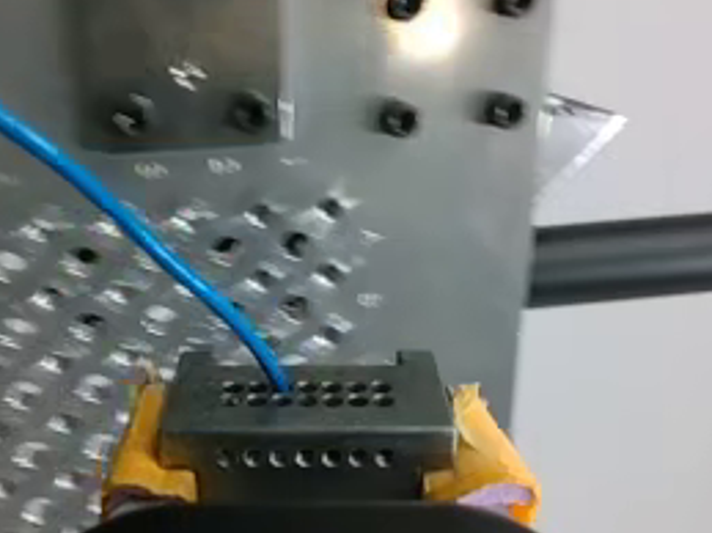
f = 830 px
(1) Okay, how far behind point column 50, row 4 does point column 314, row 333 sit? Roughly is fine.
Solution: 0.05 m.
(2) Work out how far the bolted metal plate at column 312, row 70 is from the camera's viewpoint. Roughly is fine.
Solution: 0.22 m.
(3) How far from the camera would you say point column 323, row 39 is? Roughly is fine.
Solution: 0.22 m.
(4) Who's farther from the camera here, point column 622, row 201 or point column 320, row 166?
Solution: Point column 622, row 201.
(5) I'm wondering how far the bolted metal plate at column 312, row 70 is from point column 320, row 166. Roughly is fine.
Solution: 0.03 m.
